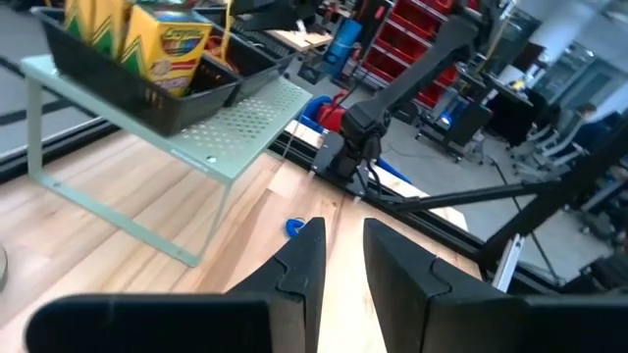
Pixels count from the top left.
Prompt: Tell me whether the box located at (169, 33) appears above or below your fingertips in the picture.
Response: In the picture, the box located at (169, 33) is above the fingertips.

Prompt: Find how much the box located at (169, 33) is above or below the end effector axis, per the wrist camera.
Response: I'd say 8.1 centimeters up.

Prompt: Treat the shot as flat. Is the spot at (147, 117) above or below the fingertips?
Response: In the shot, the spot at (147, 117) is above the fingertips.

